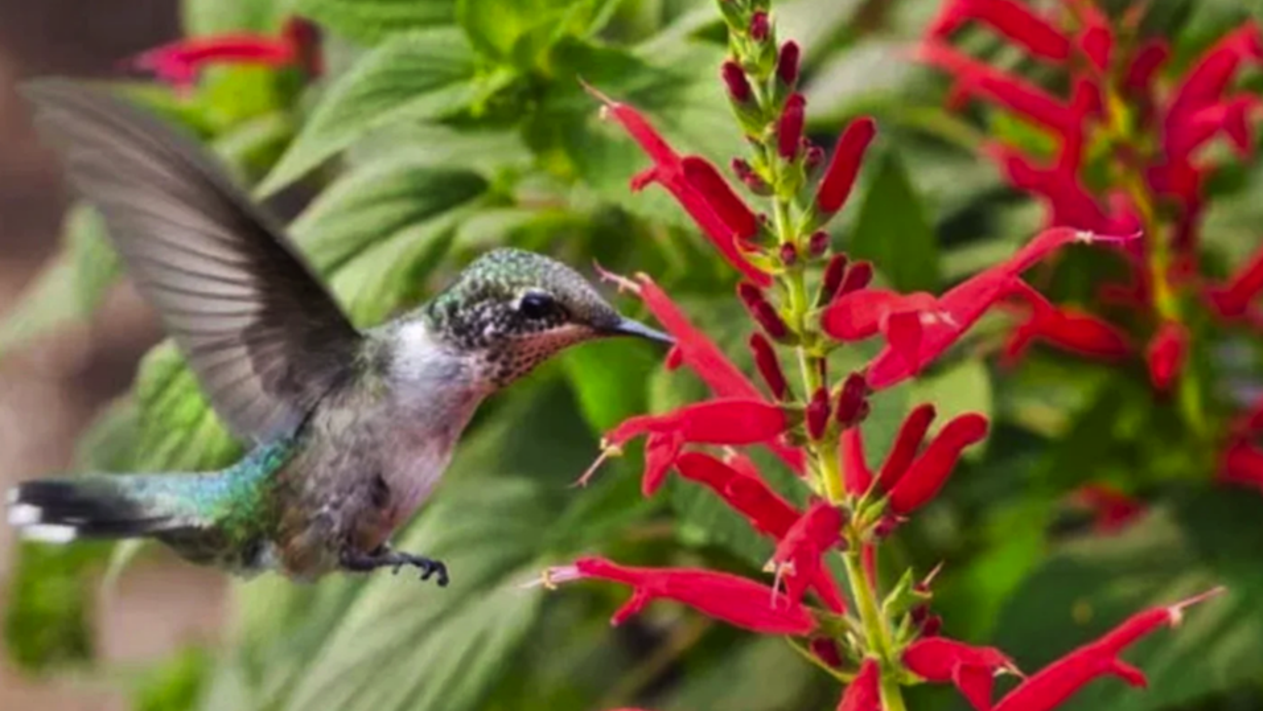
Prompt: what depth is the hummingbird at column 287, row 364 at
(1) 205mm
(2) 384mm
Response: 2

